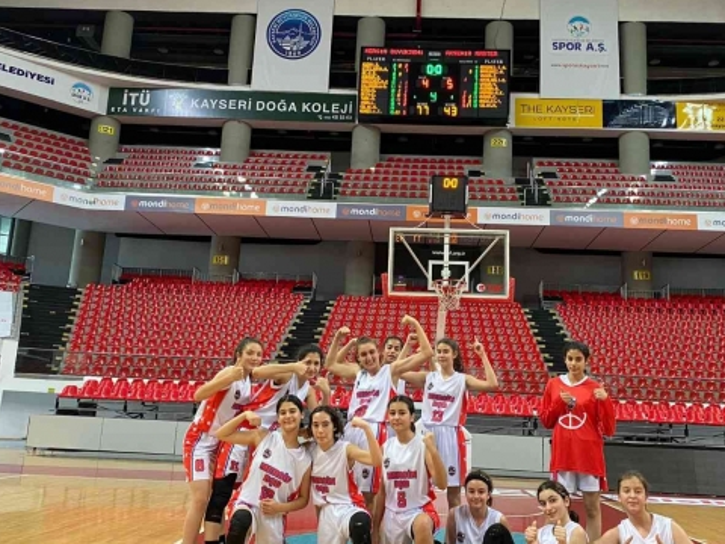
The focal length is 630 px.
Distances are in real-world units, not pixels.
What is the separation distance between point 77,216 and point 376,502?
18526mm

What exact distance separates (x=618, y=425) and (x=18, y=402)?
543 inches

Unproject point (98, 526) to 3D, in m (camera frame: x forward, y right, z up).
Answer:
(5.92, -2.41, -2.33)

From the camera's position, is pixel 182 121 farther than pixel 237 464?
Yes

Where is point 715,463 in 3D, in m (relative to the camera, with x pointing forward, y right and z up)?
(9.91, 5.66, -3.07)

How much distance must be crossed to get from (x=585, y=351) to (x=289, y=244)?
1999cm

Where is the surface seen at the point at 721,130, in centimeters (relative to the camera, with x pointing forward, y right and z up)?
(2036, 1183, 466)

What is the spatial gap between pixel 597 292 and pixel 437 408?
728 inches

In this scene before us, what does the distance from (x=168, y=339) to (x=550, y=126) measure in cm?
1376

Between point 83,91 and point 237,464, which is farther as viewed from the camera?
point 83,91

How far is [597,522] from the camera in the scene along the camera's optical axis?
486cm

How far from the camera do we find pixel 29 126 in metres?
22.7

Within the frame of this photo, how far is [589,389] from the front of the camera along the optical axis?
507 centimetres

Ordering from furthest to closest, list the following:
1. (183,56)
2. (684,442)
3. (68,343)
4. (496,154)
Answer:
(183,56) → (496,154) → (68,343) → (684,442)

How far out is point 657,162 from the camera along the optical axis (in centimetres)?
2227

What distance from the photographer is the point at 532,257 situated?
23270 mm

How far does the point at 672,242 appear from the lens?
19368 millimetres

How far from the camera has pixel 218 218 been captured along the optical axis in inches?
767

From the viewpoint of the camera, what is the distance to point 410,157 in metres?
23.1

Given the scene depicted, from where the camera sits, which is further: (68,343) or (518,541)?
(68,343)

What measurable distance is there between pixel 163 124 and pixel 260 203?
7030 mm

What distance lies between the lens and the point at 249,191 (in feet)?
62.9

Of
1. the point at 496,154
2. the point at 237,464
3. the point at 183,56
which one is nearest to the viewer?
the point at 237,464
